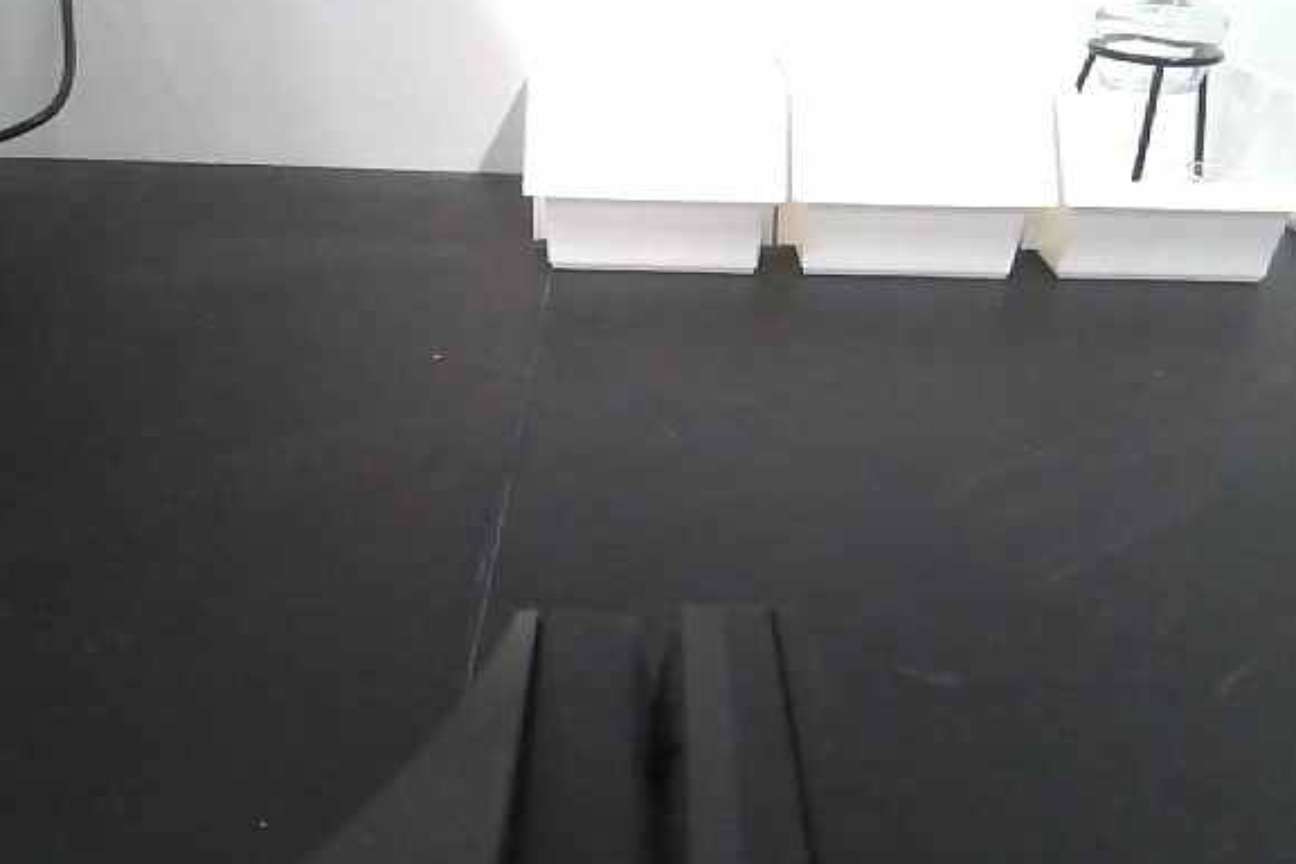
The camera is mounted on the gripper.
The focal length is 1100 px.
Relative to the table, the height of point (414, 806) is 17.5 centimeters.
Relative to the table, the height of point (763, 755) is 17.5 centimeters.
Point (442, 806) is 17.6 centimeters above the table.
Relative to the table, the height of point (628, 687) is 17.2 centimeters.
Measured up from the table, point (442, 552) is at 0.0 centimeters.
